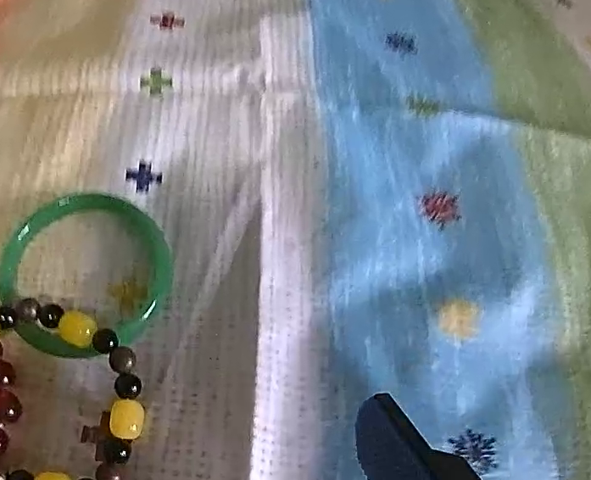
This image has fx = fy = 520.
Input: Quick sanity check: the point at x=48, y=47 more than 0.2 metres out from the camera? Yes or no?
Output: yes
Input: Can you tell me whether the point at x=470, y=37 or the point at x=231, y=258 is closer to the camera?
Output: the point at x=231, y=258
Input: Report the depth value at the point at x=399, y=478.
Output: 0.095 metres
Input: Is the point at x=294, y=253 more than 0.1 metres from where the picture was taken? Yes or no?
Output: yes
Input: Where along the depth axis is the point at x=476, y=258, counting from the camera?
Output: 0.234 metres
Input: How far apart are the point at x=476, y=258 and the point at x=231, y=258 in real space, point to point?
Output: 0.114 metres
